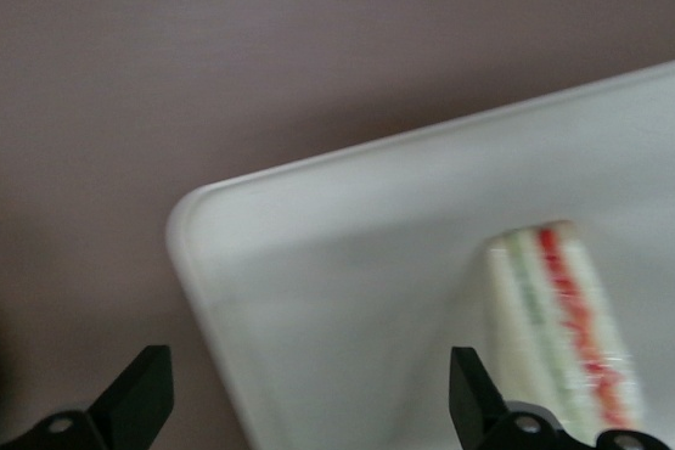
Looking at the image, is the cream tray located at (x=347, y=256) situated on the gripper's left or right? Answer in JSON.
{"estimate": "right"}
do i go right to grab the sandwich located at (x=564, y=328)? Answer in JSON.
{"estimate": true}
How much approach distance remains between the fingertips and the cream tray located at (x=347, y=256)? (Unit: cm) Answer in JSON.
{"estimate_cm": 12.4}
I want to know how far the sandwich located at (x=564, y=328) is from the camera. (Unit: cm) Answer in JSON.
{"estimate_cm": 22.5}
